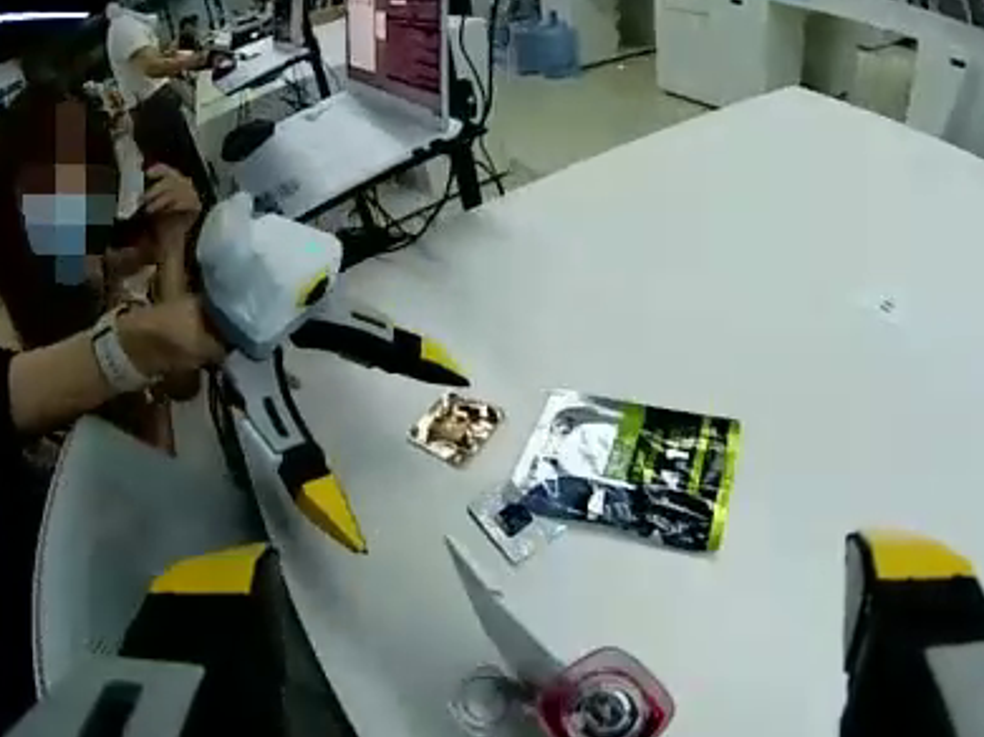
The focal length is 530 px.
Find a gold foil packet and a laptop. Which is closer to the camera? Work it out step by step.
Gold foil packet: at (452, 430), depth ≈ 42.6 cm
Laptop: at (389, 36), depth ≈ 60.3 cm
Depths: 42.6 < 60.3
Closer: gold foil packet
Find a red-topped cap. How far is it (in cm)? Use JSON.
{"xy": [606, 710], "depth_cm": 13.4}
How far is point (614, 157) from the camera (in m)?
0.781
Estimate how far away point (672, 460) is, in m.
0.382
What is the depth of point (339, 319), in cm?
33.4
